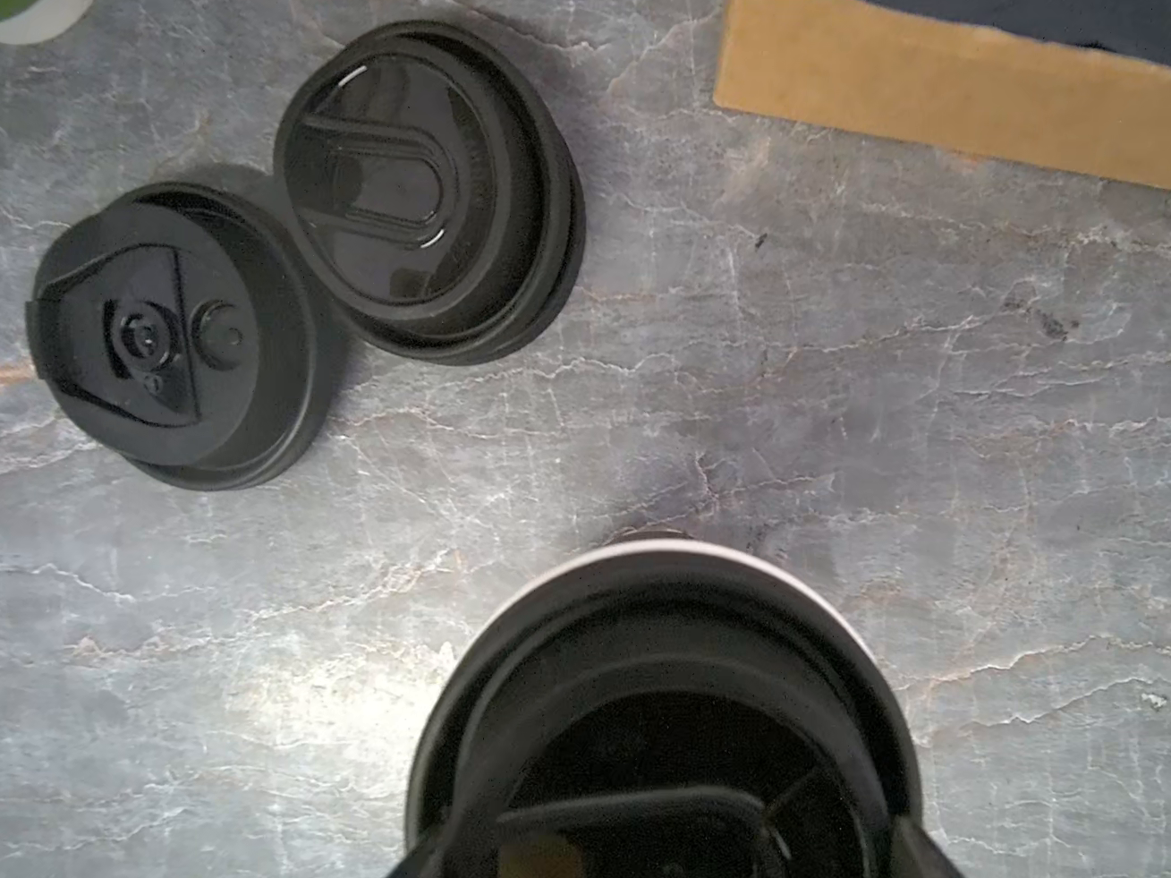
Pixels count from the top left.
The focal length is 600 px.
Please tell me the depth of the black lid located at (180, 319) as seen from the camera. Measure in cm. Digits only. 17.8
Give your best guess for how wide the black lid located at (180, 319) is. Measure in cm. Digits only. 8.2
